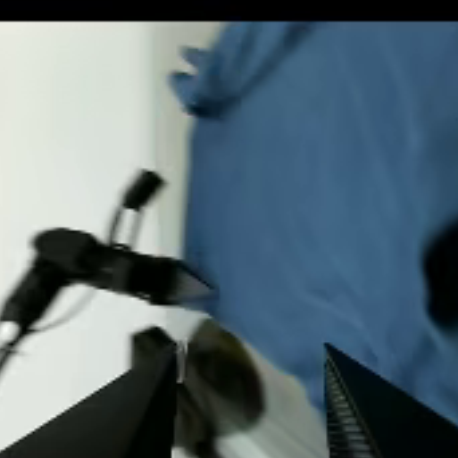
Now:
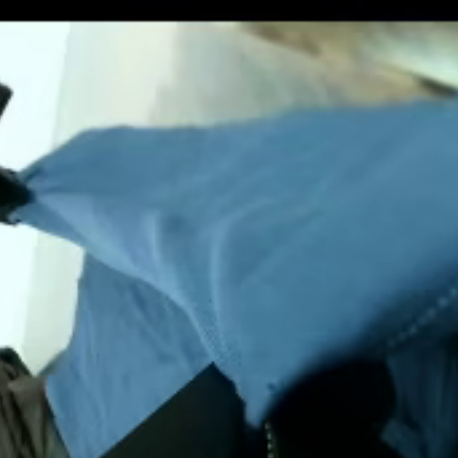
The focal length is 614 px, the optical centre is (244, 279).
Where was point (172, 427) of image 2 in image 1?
on the gripper
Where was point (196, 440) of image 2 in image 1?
on the gripper
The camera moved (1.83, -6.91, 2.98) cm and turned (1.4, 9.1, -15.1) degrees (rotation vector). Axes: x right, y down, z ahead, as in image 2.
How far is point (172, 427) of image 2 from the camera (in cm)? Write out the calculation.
Match in image 1: it moves with the camera, so can't triangulate
Estimated depth: about 11.3 cm
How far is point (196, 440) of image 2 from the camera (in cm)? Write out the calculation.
Match in image 1: it moves with the camera, so can't triangulate
Estimated depth: about 10.7 cm
